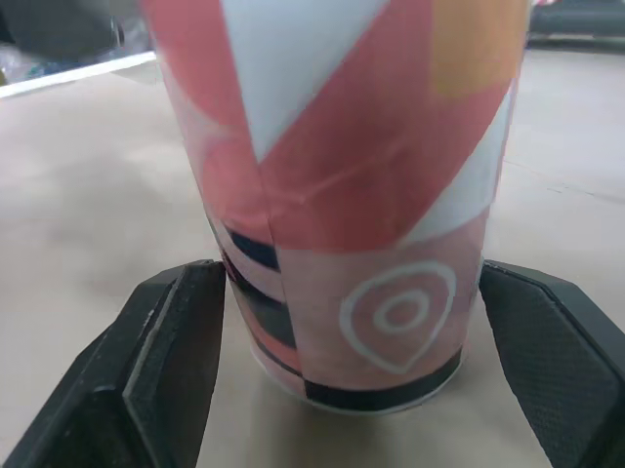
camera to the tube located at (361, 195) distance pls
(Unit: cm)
It's 6.0 cm away.
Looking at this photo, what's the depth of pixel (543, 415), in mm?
Close to 71 mm.
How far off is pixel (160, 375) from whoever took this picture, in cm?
Pixel (160, 375) sits about 5.7 cm away.
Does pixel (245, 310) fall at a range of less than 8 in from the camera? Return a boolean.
true
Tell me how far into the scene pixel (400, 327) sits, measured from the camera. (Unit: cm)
7.7 cm.
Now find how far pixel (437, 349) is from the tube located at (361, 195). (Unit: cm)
4.8 cm or so.
